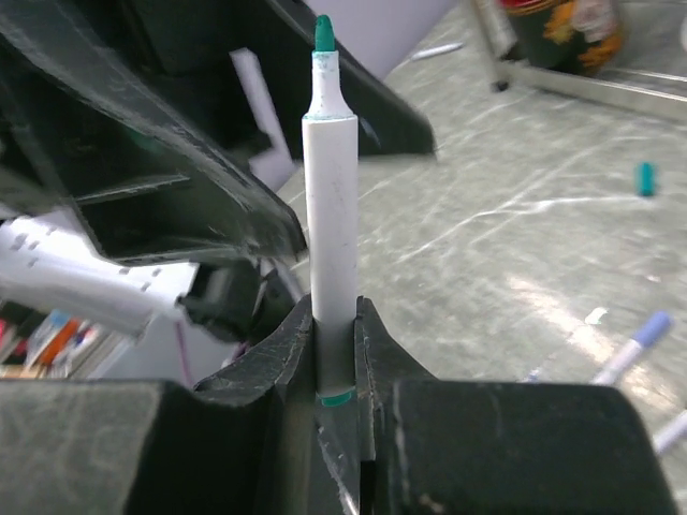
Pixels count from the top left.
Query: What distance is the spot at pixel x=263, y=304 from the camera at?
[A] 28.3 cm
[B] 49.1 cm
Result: [B]
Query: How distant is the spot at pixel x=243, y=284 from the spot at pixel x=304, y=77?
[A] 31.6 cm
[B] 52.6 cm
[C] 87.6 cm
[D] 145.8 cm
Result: [A]
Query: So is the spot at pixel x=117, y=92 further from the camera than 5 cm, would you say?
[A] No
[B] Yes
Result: [B]
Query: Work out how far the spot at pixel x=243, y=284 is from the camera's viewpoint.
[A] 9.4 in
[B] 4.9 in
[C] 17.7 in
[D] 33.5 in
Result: [C]
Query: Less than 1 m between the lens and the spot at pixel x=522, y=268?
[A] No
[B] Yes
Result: [B]
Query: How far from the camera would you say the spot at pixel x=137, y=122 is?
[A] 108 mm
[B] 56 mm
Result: [A]
